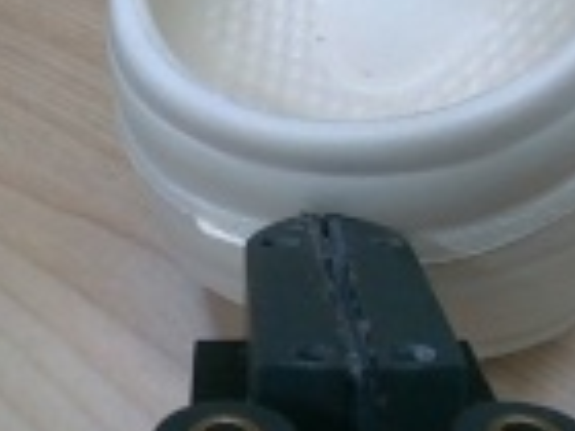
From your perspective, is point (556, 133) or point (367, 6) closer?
point (556, 133)

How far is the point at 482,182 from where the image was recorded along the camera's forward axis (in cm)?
9.5

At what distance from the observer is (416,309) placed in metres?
0.084

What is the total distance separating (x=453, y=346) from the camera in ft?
0.258

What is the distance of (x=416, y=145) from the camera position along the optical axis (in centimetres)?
9.3

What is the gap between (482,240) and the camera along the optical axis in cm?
10.0

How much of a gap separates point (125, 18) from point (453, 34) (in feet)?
0.172

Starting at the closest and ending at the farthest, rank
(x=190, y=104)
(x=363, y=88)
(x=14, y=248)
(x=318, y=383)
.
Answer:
(x=318, y=383), (x=190, y=104), (x=363, y=88), (x=14, y=248)

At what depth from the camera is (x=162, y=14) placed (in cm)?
11.5

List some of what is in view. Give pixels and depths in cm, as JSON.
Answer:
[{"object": "cream clog", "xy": [445, 18], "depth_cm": 13.7}]

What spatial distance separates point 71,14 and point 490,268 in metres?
0.140

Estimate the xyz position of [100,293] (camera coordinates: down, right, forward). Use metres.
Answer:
(0.015, -0.036, 0.170)

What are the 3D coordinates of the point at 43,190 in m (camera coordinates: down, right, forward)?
(-0.005, -0.051, 0.185)

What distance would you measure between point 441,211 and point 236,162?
23 millimetres

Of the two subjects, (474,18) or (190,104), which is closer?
(190,104)

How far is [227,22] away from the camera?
13.1 centimetres

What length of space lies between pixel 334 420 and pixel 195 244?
0.171 ft

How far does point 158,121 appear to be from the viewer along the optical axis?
0.103 m
